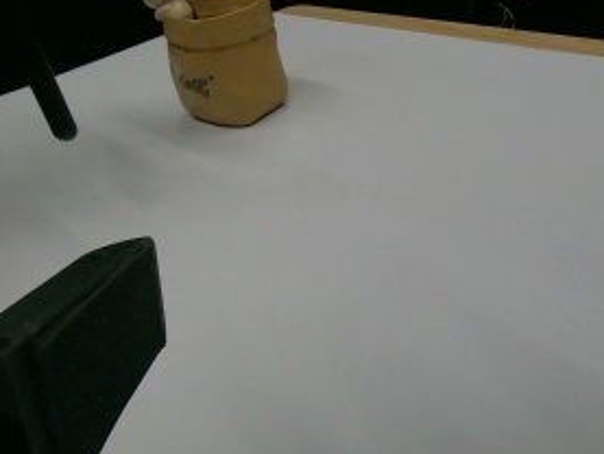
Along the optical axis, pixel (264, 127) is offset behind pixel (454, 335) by 16.6 centimeters.
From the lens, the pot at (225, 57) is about 32.1 centimeters away.
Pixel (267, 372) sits 18.1 centimeters from the camera.
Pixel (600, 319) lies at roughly 16.8 centimeters from the camera.
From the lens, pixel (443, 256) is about 21.0 centimeters away.
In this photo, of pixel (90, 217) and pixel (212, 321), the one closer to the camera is pixel (212, 321).
